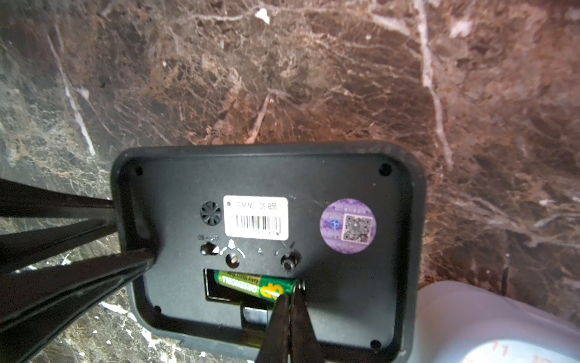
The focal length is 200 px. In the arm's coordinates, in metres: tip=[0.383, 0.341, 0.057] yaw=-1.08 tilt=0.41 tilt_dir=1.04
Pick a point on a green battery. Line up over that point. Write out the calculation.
Green battery: at (266, 288)
Going straight down, the gripper lands at: (301, 261)
Offset right in the image ~ -0.012 m
Offset up in the image ~ 0.003 m
Image right, in the arm's axes = (cos(yaw), sin(yaw)) = (cos(-1.08), sin(-1.08)) = (0.471, -0.882)
Image up, in the arm's axes = (-sin(yaw), cos(yaw)) = (0.882, 0.471)
Move = offset right * image right + offset up * image up = -0.012 * (0.471, -0.882) + 0.003 * (0.882, 0.471) = (-0.003, 0.012) m
Target = tip + move = (0.383, 0.341) + (-0.003, 0.012) = (0.380, 0.353) m
Distance to move = sqrt((-0.003)**2 + 0.012**2) = 0.012 m
Lined up before the move (within 0.02 m)? 0.012 < 0.02, so yes
